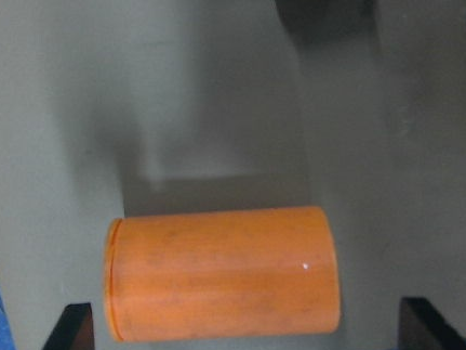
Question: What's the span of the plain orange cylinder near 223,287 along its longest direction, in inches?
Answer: 3.1 inches

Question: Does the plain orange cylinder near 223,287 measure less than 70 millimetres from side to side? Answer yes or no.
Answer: Yes

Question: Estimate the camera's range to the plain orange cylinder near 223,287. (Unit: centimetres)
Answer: 16.9 centimetres

